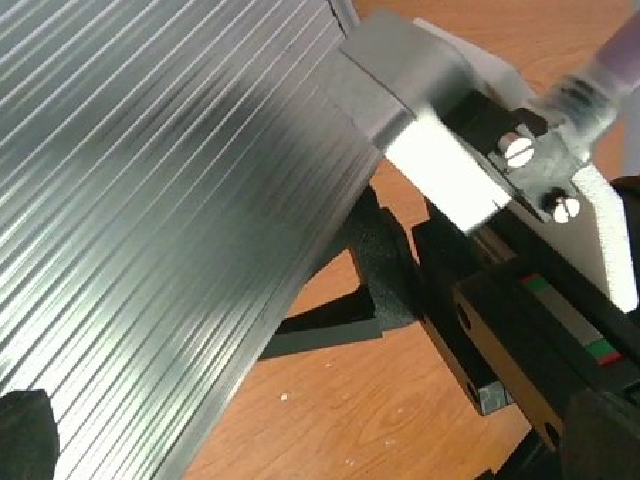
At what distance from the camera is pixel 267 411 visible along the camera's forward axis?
24.5 cm

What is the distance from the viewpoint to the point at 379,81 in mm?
109

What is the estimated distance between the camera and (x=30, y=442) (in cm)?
8.7

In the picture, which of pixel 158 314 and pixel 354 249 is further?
pixel 354 249

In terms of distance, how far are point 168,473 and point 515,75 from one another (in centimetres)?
12.1

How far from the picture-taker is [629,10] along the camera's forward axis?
59.1 centimetres

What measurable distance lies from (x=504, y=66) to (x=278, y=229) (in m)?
0.075

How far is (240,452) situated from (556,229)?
165 millimetres

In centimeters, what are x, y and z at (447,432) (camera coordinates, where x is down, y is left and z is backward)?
(13.1, -8.7, -38.3)

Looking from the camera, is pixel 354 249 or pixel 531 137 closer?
pixel 531 137

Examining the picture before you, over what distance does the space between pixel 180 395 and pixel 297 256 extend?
50 millimetres

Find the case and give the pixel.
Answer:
[68,165]

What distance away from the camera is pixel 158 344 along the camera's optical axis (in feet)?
0.436

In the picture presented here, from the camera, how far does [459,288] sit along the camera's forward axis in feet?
0.470

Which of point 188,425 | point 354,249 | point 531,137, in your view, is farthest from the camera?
point 354,249

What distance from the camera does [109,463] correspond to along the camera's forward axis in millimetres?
127

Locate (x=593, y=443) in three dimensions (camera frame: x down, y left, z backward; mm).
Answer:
(32, -43, -88)

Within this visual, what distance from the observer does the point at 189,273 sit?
0.137 metres
